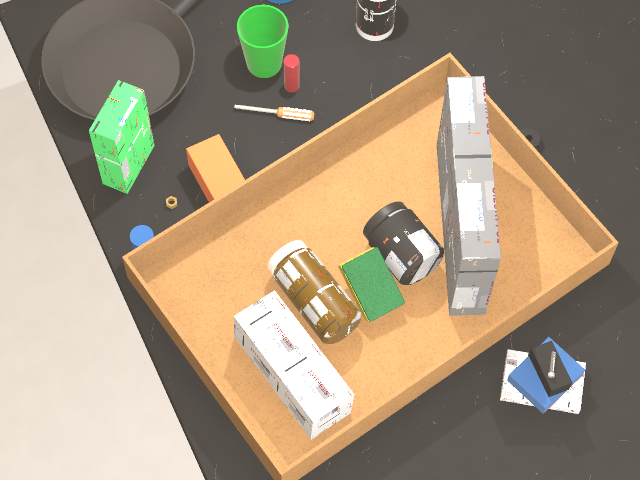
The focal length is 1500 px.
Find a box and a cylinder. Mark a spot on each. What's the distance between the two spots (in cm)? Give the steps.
Box: at (467, 196), depth ≈ 207.2 cm
Cylinder: at (291, 73), depth ≈ 232.8 cm
Difference in the image plane ≈ 31.7 cm
Depth difference = 232.8 − 207.2 = 25.6 cm
Distance = √(difference in the image plane² + depth difference²) = √(31.7² + 25.6²) = 40.7 cm
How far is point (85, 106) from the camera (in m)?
2.361
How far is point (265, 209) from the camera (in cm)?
228.7
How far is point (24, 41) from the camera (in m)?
2.416
